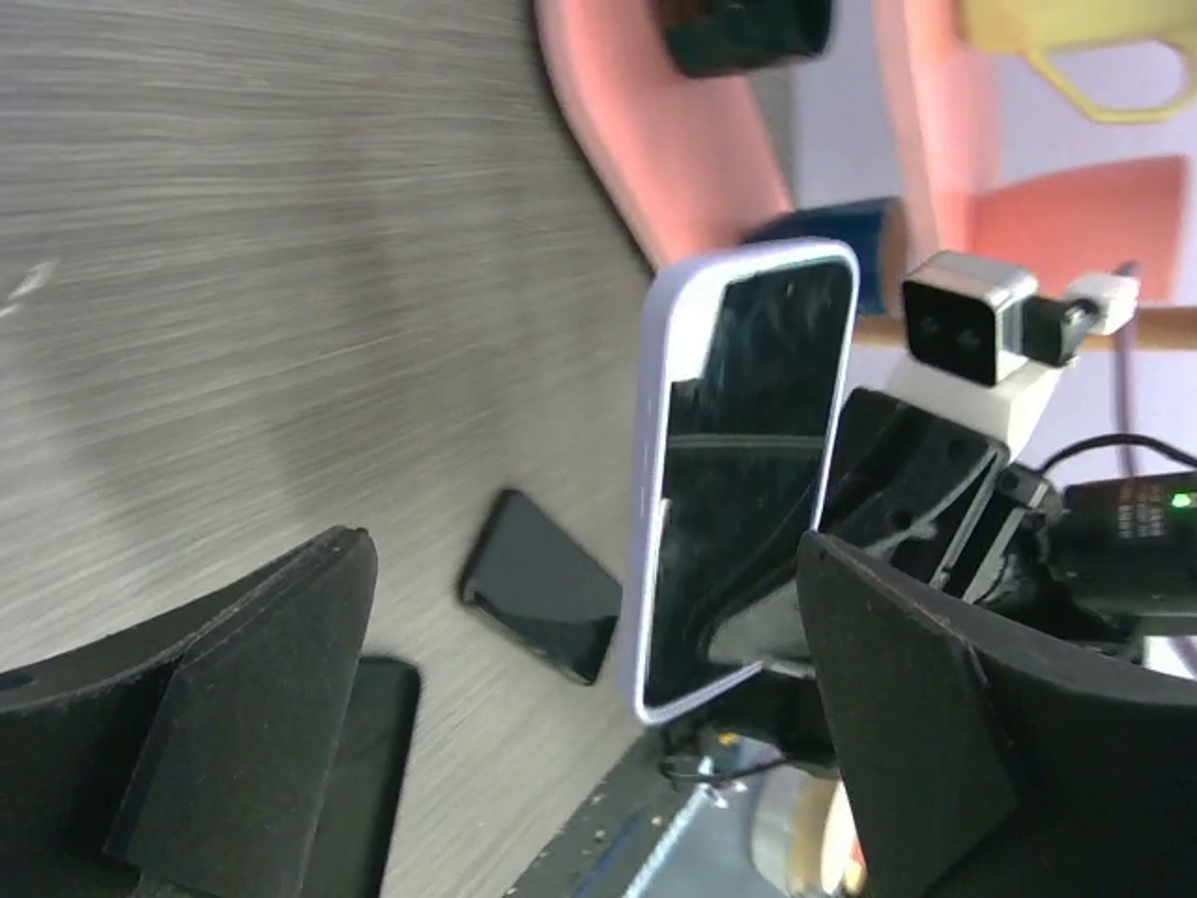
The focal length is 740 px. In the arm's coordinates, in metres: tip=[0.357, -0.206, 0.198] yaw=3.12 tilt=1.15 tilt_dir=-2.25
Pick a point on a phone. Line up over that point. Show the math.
Phone: at (745, 335)
Going straight down, the gripper lands at: (165, 483)
Error right in the picture ~ 0.062 m
Error up in the picture ~ 0.045 m
Picture right, in the arm's axes = (cos(yaw), sin(yaw)) = (cos(3.12), sin(3.12)) = (-1.000, 0.022)
Picture up, in the arm's axes = (-sin(yaw), cos(yaw)) = (-0.022, -1.000)
Move = error right * picture right + error up * picture up = 0.062 * (-1.000, 0.022) + 0.045 * (-0.022, -1.000) = (-0.063, -0.044) m
Goal = tip + move = (0.357, -0.206) + (-0.063, -0.044) = (0.294, -0.250) m
Length of the move = sqrt((-0.063)**2 + (-0.044)**2) = 0.077 m
Lined up to begin with (within 0.02 m)? 0.077 >= 0.02, so no
